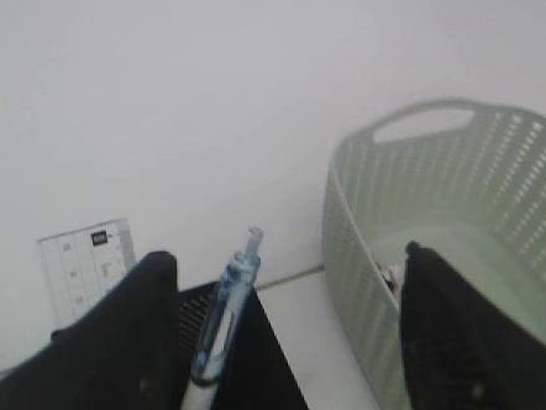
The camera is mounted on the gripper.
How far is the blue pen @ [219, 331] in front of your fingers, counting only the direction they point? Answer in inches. 3.2
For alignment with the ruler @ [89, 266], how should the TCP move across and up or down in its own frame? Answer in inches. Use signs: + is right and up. (-2.6, -1.6)
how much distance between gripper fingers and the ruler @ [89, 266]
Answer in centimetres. 10.7
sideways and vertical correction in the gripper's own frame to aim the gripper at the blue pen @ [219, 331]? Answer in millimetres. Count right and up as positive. (-25, -75)
